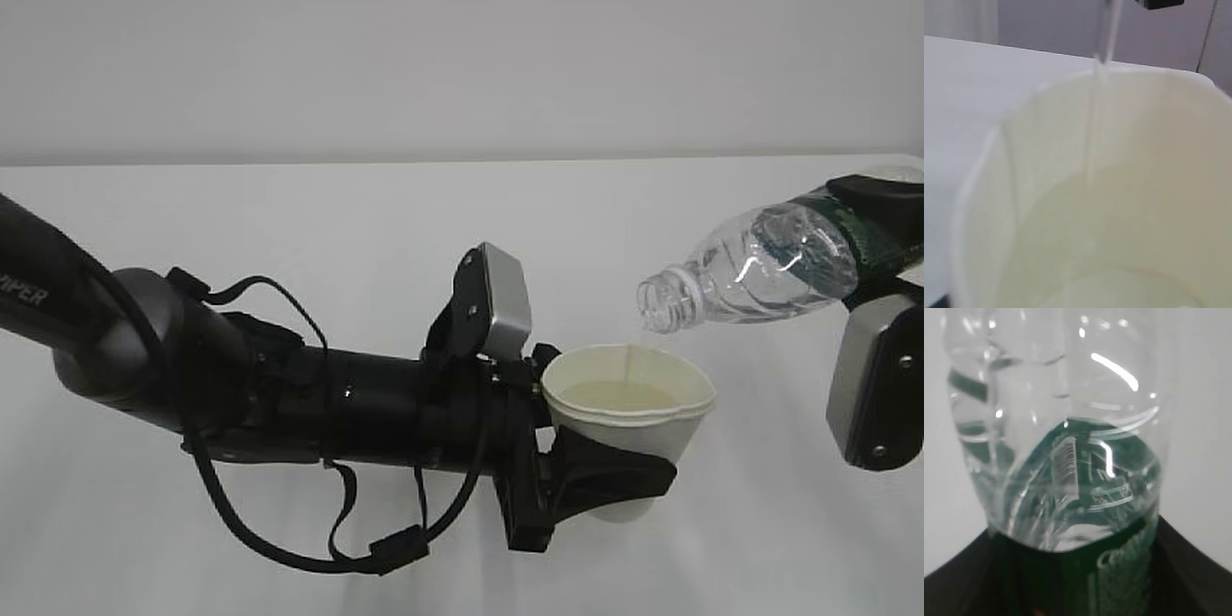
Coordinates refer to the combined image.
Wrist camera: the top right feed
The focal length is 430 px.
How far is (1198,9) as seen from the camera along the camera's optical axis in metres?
1.34

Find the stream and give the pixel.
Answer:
(1096, 105)

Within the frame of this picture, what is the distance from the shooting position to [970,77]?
434 millimetres

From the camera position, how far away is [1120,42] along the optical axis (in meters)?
1.38

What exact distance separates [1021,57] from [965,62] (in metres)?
0.06

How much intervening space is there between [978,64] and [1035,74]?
0.06 meters

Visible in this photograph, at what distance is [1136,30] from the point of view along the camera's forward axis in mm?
1357

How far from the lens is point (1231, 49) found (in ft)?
4.74

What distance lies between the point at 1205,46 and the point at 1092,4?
1.390 feet

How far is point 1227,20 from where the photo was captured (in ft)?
4.54

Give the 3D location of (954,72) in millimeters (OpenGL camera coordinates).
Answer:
(-122, 81, -440)

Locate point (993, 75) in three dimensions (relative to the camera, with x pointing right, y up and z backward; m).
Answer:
(-0.086, 0.080, -0.442)

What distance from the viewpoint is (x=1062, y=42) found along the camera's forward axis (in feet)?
4.41

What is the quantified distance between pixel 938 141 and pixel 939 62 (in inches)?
5.93

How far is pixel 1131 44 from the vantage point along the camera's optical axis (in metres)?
1.38
